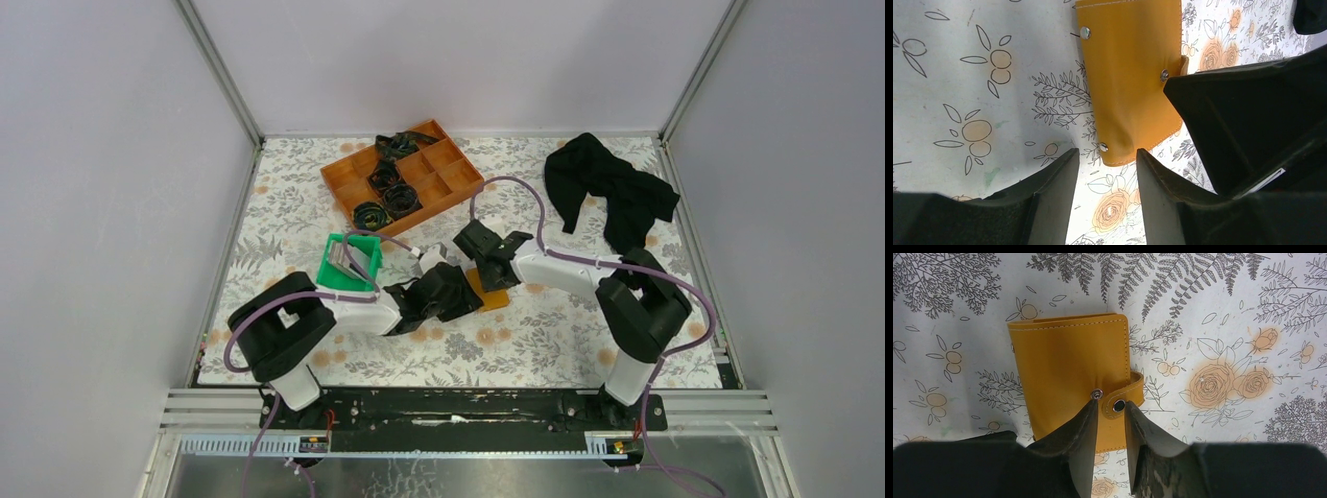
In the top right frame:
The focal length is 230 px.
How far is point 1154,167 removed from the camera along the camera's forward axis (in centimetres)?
10.7

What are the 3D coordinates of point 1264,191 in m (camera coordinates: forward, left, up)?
(0.096, -0.066, -0.029)

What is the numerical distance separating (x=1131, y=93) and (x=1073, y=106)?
0.120 feet

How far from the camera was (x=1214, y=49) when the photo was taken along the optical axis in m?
0.224

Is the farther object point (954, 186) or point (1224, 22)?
point (1224, 22)

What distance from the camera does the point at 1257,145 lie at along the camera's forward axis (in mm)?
98

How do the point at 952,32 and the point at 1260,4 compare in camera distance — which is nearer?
the point at 952,32

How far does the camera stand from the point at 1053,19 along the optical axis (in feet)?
0.389

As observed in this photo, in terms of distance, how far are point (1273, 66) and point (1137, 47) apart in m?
0.071

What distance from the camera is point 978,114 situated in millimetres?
108

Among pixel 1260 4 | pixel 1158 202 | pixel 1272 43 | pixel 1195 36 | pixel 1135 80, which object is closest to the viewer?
pixel 1158 202

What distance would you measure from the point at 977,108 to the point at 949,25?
3.7 cm

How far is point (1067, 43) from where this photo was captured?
0.415 feet

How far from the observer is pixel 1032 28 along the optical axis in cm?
11.3

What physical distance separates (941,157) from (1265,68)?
0.143 meters

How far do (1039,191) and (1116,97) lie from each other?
7.5cm

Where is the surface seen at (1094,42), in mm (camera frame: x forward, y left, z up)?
(120, 8, 42)

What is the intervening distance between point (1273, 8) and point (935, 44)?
358 millimetres

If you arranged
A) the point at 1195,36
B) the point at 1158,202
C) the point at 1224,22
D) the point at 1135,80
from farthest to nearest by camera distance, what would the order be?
the point at 1224,22, the point at 1195,36, the point at 1135,80, the point at 1158,202

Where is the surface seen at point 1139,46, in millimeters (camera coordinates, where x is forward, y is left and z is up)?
(134, -18, 45)

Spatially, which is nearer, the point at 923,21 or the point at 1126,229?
the point at 923,21

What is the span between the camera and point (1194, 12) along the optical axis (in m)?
0.189

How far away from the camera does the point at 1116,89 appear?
0.133m
